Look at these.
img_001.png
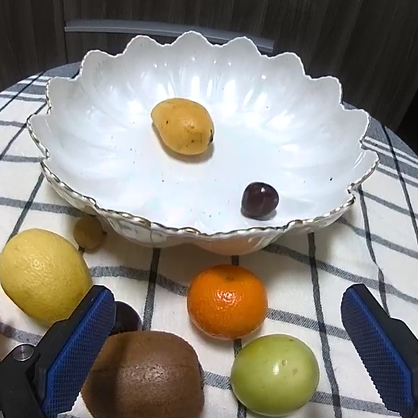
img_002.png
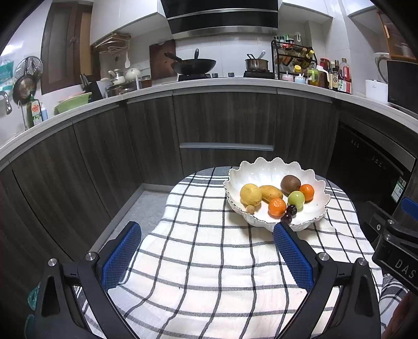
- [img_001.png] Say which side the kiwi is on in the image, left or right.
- Left.
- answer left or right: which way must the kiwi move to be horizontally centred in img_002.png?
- Left.
